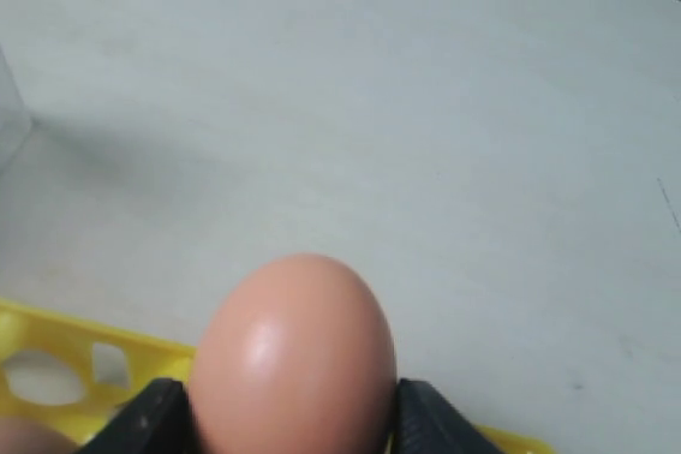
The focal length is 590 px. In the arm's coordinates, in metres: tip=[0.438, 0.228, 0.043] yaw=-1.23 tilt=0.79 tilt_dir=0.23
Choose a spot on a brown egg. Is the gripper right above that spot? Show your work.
Brown egg: at (292, 387)
Spot straight below the gripper: (292, 419)
Gap right in the image ≈ -0.002 m
Gap up in the image ≈ 0.002 m
Image right, in the arm's axes = (cos(yaw), sin(yaw)) = (cos(-1.23), sin(-1.23)) = (0.334, -0.942)
Image up, in the arm's axes = (-sin(yaw), cos(yaw)) = (0.942, 0.334)
Move = gap right × image right + gap up × image up = -0.002 × (0.334, -0.942) + 0.002 × (0.942, 0.334) = (0.001, 0.003) m
Goal = tip + move = (0.438, 0.228) + (0.001, 0.003) = (0.439, 0.231) m
Length of the move = √(0.001² + 0.003²) = 0.003 m
Lined up (within 0.02 m)? 0.003 < 0.02, so yes
